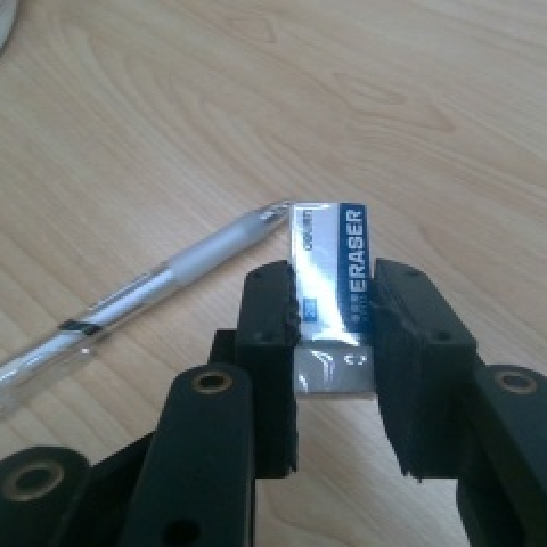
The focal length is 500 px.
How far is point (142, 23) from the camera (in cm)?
25.8
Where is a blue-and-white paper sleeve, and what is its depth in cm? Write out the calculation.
Position in the image: (331, 292)
Opposite edges: (328, 203), (333, 392)
Size in pixels = √((333 − 328)² + (392 − 203)²) = 189 px
Real size ≈ 3.6 cm
Distance from the camera = focal length × real size / size in pixels = 500 × 3.6 / 189 = 9.5 cm
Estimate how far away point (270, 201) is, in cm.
19.9
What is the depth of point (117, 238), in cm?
19.7
